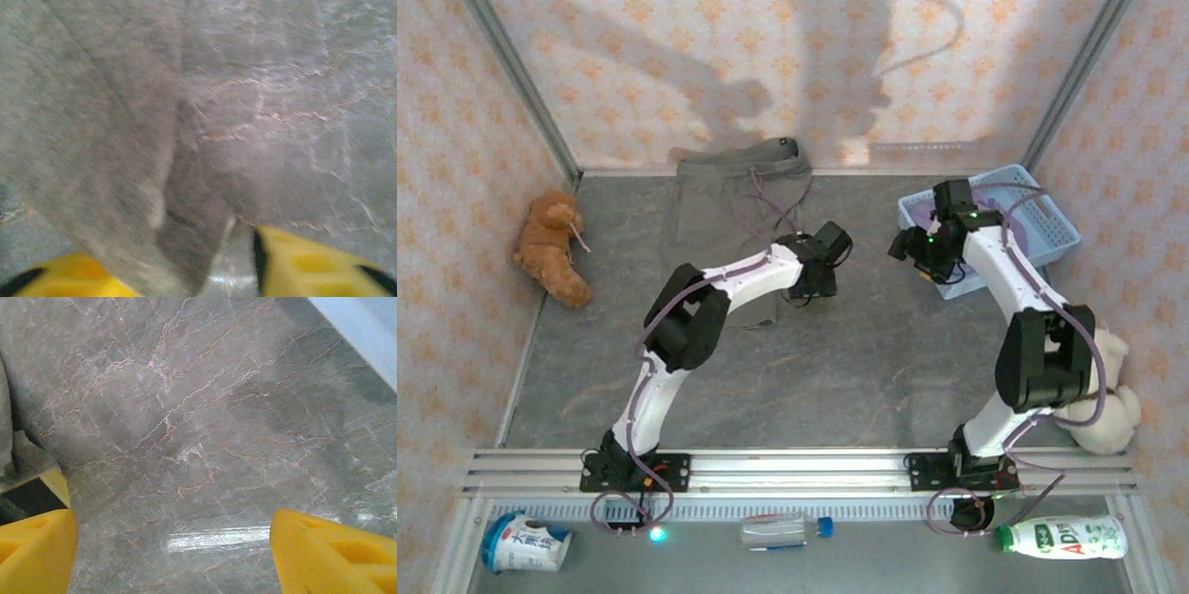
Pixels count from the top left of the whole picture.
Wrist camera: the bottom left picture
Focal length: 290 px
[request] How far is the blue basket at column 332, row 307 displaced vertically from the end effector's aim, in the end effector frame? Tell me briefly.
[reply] Go 0.063 metres up.
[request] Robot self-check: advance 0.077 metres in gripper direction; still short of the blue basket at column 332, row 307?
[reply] no
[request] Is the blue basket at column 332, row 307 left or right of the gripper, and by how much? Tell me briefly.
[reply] Looks like 0.053 metres to the right.
